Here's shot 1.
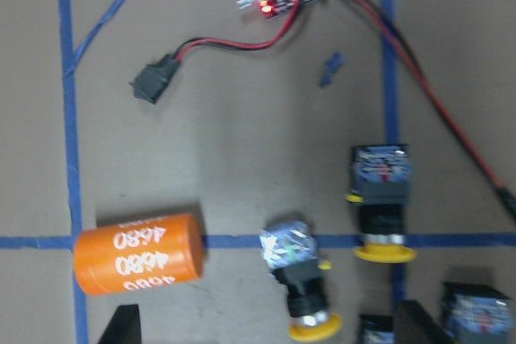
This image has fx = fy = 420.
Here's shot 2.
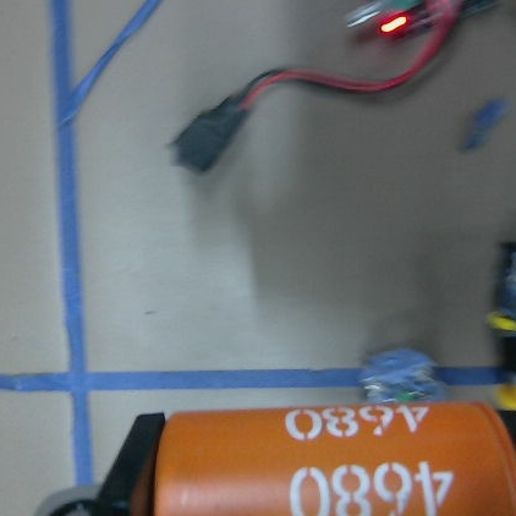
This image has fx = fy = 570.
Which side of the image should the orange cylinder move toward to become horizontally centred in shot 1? right
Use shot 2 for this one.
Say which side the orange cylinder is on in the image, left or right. right
